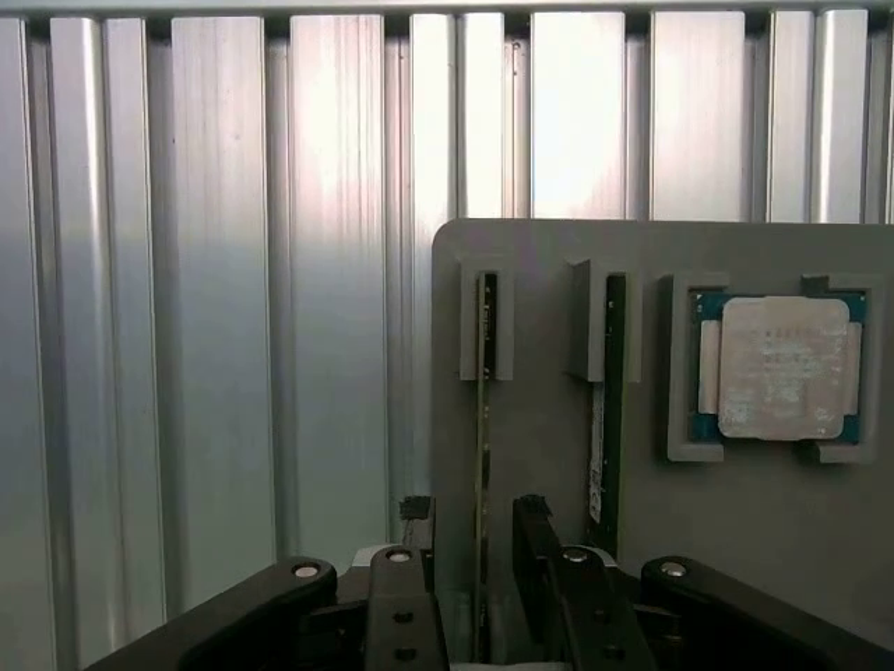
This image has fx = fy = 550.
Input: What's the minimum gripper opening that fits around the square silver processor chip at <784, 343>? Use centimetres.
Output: 3.9cm
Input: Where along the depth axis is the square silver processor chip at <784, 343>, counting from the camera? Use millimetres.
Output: 163mm
